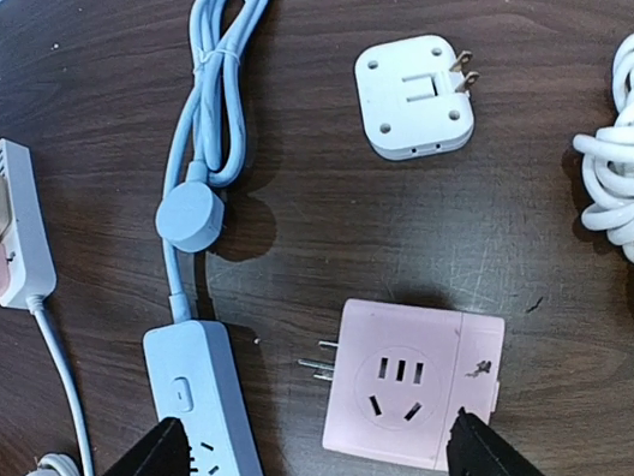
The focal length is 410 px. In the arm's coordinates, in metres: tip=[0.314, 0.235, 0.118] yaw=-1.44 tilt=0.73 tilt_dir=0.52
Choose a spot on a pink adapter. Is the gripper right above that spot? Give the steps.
Pink adapter: at (411, 364)
Going straight down, the gripper lands at: (361, 407)
Gap right in the picture ≈ 0.018 m
Gap up in the picture ≈ 0.015 m
Picture right, in the arm's axes = (cos(yaw), sin(yaw)) = (cos(-1.44), sin(-1.44)) = (0.130, -0.991)
Picture up, in the arm's axes = (-sin(yaw), cos(yaw)) = (0.991, 0.130)
Move = gap right × picture right + gap up × picture up = 0.018 × (0.130, -0.991) + 0.015 × (0.991, 0.130) = (0.017, -0.016) m
New position = tip + move = (0.314, 0.235) + (0.017, -0.016) = (0.331, 0.219) m
Distance to move = √(0.017² + (-0.016)²) = 0.023 m
Lined up (within 0.02 m)? 0.023 ≥ 0.02, so no
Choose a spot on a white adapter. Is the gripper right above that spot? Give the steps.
White adapter: at (414, 84)
Going straight down, the gripper lands at: (361, 407)
Gap right in the picture ≈ 0.027 m
Gap up in the picture ≈ 0.149 m
Picture right, in the arm's axes = (cos(yaw), sin(yaw)) = (cos(-1.44), sin(-1.44)) = (0.130, -0.991)
Picture up, in the arm's axes = (-sin(yaw), cos(yaw)) = (0.991, 0.130)
Move = gap right × picture right + gap up × picture up = 0.027 × (0.130, -0.991) + 0.149 × (0.991, 0.130) = (0.151, -0.007) m
New position = tip + move = (0.314, 0.235) + (0.151, -0.007) = (0.465, 0.228) m
Distance to move = √(0.151² + (-0.007)²) = 0.151 m
Lined up (within 0.02 m)? 0.151 ≥ 0.02, so no
